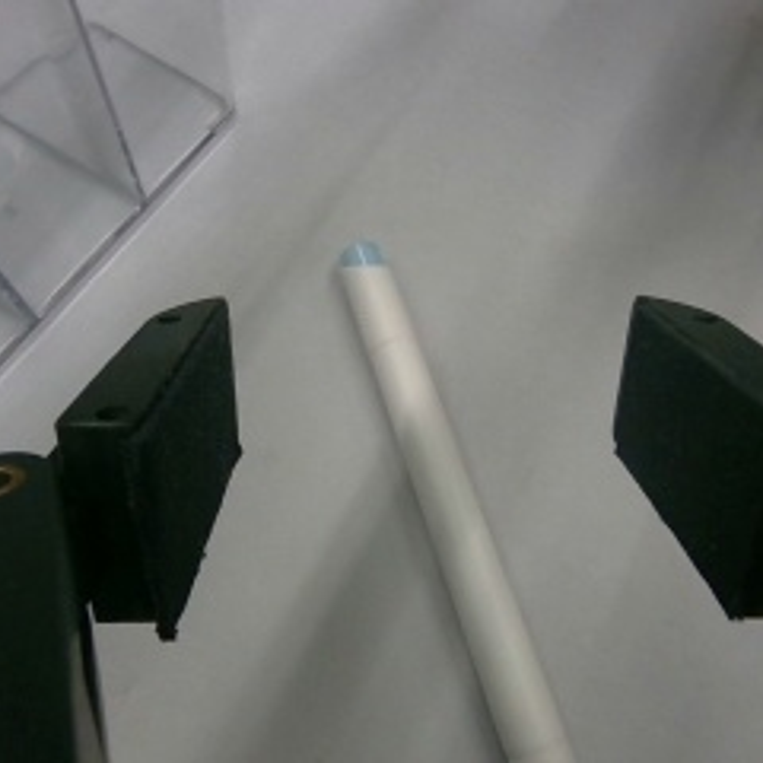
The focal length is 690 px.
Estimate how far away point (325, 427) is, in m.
0.17
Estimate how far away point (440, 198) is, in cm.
19.4
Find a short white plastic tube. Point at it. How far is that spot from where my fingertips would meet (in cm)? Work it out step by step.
Where the fingertips would meet: pixel (412, 352), depth ~ 10.8 cm
Short white plastic tube: pixel (519, 697), depth ~ 13.7 cm
Forward = object depth - fingertip depth = 13.7 - 10.8 = 2.9 cm
Right of the fingertips ~ 2.3 cm
Down from the fingertips ~ 6.8 cm
Total distance = sqrt(forward**2 + right**2 + down**2) = sqrt(2.9**2 + 2.3**2 + 6.8**2) = 7.7 cm
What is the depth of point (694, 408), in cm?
8.8
